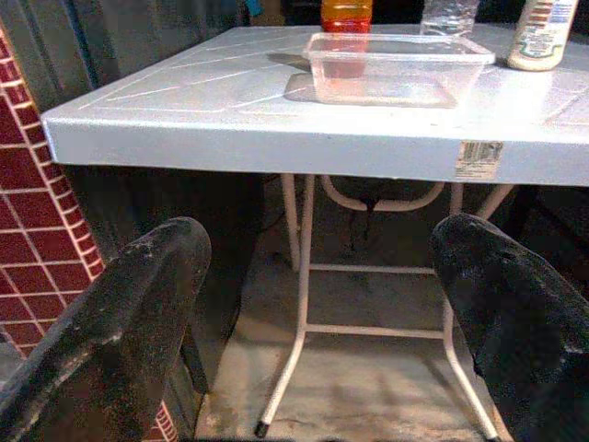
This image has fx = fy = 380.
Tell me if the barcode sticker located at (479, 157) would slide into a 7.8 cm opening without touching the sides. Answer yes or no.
Yes.
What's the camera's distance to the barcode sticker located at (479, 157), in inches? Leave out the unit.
11.4
